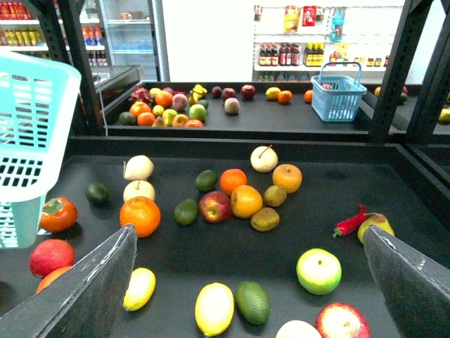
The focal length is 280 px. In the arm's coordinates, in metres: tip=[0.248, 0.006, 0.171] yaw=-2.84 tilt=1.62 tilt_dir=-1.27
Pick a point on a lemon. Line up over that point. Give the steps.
Lemon: pixel (214, 305)
Spot straight below the gripper: below the picture
Offset right in the picture ≈ -0.037 m
Offset up in the picture ≈ 0.240 m
Picture right, in the arm's axes = (cos(yaw), sin(yaw)) = (cos(-2.84), sin(-2.84)) = (-0.955, -0.297)
Picture up, in the arm's axes = (-sin(yaw), cos(yaw)) = (0.297, -0.955)
Move = offset right × picture right + offset up × picture up = -0.037 × (-0.955, -0.297) + 0.240 × (0.297, -0.955) = (0.107, -0.218) m
New position = tip + move = (0.248, 0.006) + (0.107, -0.218) = (0.355, -0.212) m
Distance to move = √(0.107² + (-0.218)²) = 0.243 m
Lined up before moving (within 0.02 m)? 0.243 ≥ 0.02, so no
